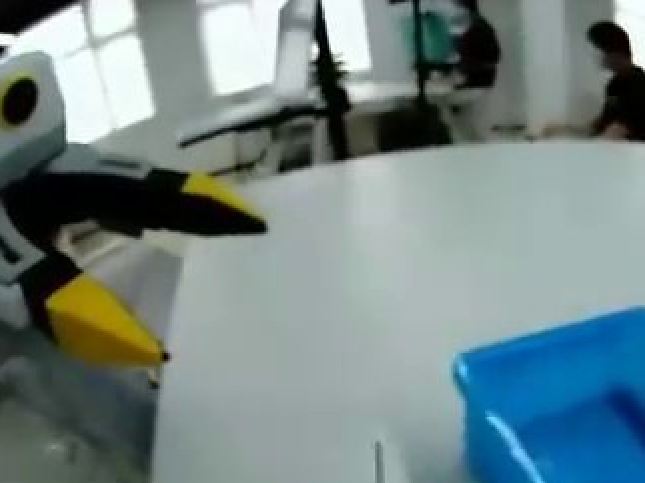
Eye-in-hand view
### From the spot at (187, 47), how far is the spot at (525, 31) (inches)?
roughly 127.1 in

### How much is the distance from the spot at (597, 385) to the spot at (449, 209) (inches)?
roughly 12.3 in

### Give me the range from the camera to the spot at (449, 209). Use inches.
roughly 18.6 in

